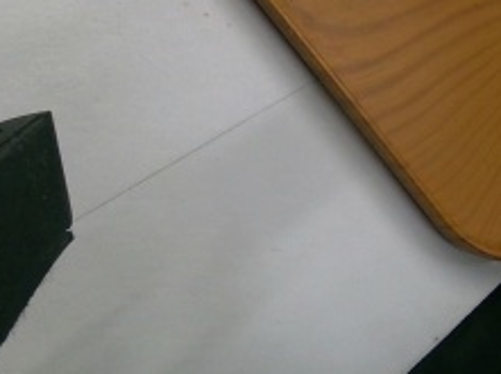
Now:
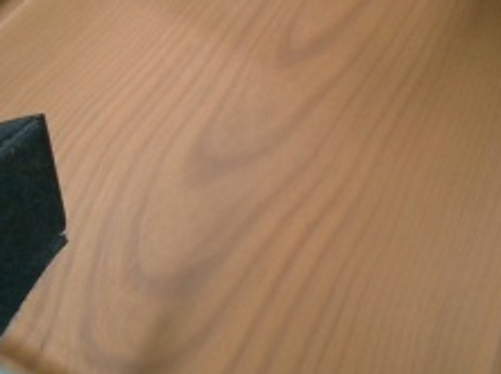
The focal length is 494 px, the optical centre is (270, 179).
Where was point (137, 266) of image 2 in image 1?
out of view
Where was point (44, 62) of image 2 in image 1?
out of view
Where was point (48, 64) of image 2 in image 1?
out of view
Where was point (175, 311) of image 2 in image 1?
[355, 4]
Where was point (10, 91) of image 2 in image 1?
out of view
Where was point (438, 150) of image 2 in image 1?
out of view
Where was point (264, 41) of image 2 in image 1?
out of view
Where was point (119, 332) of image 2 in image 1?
out of view
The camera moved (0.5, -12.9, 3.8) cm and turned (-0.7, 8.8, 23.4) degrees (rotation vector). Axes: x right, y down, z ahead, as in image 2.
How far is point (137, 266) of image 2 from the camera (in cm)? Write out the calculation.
Same point in image 1: out of view, so can't triangulate
Depth by eye ≈ 18.1 cm
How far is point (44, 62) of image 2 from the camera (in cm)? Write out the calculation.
Same point in image 1: out of view, so can't triangulate
Depth by eye ≈ 20.7 cm
